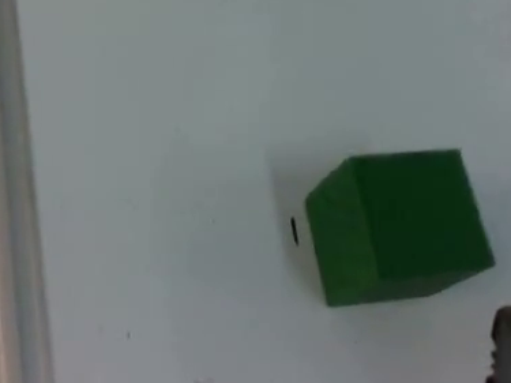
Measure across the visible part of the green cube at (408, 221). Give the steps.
True size ≈ 6.9 cm
Edges: (312, 243), (477, 207)
Size in the image = √((477 − 312)² + (243 − 207)²) = 169 px
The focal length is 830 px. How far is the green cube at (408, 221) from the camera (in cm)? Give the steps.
Distance = focal length × true size / size in the image = 830 × 6.9 / 169 = 33.9 cm
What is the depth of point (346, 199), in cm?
32.3
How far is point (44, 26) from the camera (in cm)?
36.5
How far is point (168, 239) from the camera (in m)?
0.338
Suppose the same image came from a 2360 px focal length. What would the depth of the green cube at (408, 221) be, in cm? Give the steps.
Distance = focal length × true size / size in the image = 2360 × 6.9 / 169 = 96.4 cm
